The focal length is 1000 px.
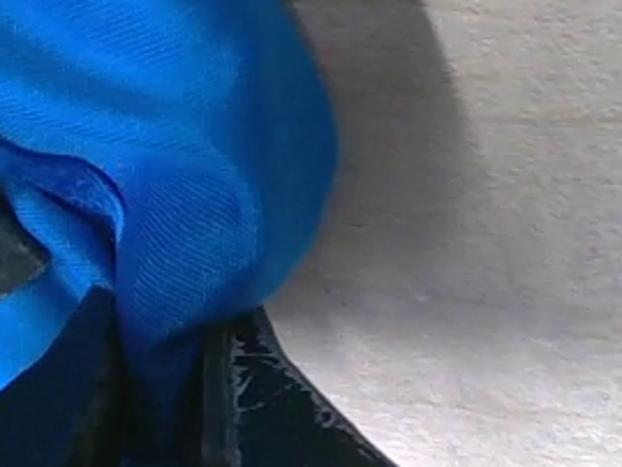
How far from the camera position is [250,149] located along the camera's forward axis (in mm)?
118

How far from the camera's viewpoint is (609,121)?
0.119m

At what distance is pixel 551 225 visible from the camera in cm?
13.0

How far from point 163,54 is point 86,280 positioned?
41 millimetres

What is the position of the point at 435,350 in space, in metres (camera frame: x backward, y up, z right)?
(-0.148, -0.016, 0.018)

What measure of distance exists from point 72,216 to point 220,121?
0.098 feet

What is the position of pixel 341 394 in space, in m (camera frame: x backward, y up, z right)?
(-0.160, -0.025, 0.004)

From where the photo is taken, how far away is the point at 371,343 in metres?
0.151

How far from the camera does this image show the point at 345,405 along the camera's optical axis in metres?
0.161

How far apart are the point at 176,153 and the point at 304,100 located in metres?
0.017

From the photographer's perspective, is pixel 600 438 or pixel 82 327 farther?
pixel 600 438

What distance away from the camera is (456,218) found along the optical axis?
0.437 feet

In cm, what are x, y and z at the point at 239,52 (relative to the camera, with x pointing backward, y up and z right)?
(-11.4, 2.1, -0.9)

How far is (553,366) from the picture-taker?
143 mm

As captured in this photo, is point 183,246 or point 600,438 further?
point 600,438

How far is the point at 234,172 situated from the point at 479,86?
31mm

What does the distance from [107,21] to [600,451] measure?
93 millimetres

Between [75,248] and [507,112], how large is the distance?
6.0 cm

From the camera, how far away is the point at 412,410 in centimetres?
15.7

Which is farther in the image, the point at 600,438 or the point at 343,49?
the point at 600,438

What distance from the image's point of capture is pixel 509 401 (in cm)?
15.0
